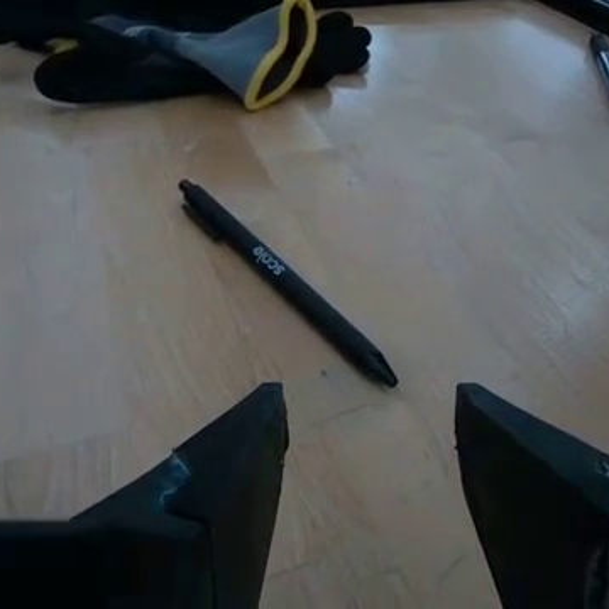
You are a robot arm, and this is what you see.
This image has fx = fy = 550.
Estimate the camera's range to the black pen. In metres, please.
0.213 metres
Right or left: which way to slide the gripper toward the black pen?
Left
